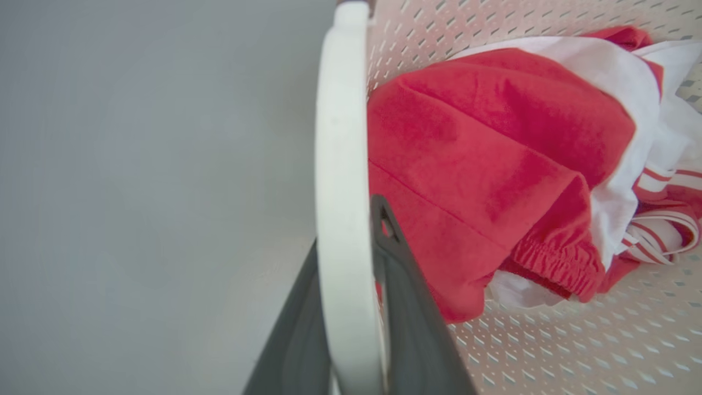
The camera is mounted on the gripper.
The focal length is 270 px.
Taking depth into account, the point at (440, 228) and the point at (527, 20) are 0.125 metres apart.
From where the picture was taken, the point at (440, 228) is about 0.115 metres away.
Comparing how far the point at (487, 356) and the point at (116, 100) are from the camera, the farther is the point at (116, 100).
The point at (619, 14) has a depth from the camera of 0.143 metres.
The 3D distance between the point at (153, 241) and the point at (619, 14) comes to 0.342 metres.
